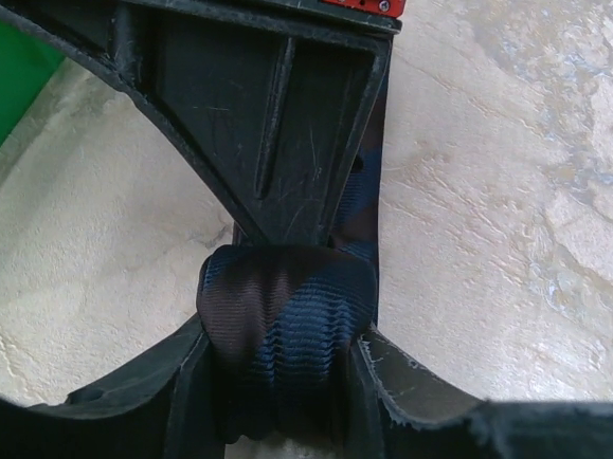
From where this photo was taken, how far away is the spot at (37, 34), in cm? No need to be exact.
Roughly 10 centimeters.
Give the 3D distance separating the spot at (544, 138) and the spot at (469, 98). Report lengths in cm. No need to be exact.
Roughly 4 centimeters.
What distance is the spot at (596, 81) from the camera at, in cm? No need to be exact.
Roughly 21 centimeters.
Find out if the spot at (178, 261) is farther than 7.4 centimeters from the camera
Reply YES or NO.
YES.
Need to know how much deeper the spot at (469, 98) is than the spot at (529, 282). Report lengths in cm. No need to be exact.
Roughly 4 centimeters.
